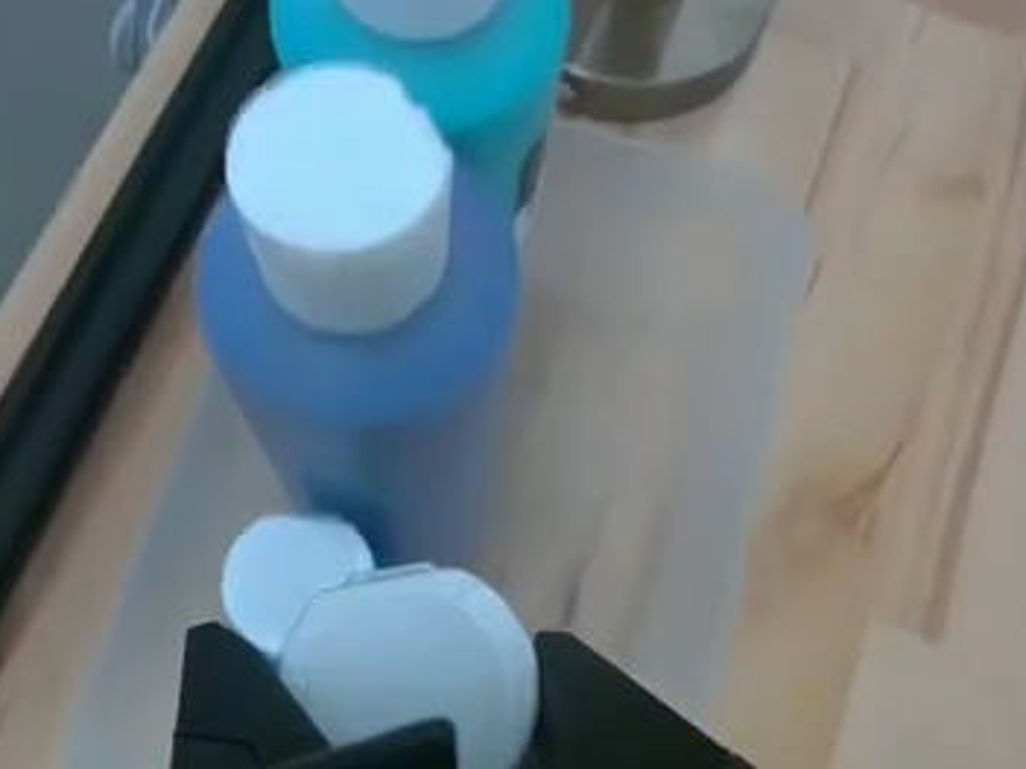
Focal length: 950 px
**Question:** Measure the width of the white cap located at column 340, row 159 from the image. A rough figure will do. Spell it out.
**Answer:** One inch

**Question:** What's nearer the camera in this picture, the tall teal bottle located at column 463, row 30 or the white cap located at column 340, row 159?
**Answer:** The white cap

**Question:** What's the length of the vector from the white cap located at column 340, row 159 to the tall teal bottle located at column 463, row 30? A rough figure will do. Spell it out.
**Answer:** Two inches

